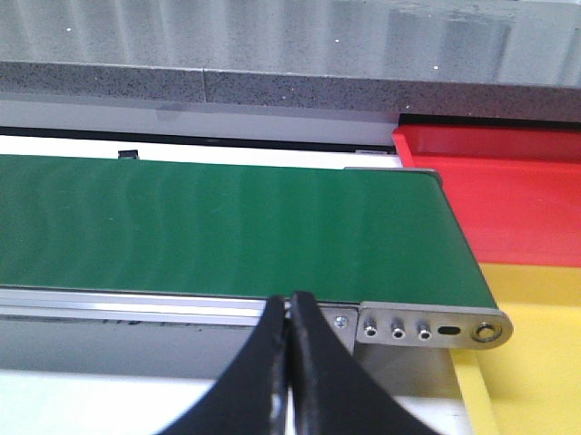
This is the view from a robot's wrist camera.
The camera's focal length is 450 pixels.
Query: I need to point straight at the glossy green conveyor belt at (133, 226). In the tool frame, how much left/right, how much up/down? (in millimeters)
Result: It's 105 mm to the left and 44 mm down in the gripper's frame.
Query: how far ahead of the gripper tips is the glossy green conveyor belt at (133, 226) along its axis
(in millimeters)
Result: It's 172 mm.
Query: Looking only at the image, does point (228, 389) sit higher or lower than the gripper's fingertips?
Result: Point (228, 389) is lower in the image.
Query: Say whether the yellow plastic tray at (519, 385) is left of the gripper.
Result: no
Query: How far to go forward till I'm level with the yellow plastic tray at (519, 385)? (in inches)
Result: Looks like 4.9 in.
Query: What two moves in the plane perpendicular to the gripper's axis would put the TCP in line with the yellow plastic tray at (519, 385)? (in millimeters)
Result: To center the yellow plastic tray at (519, 385) on the tool axis, the gripper moves 139 mm to the right and 130 mm down.
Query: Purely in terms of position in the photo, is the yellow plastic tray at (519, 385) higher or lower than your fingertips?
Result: In the photo, the yellow plastic tray at (519, 385) appears lower than the fingertips.
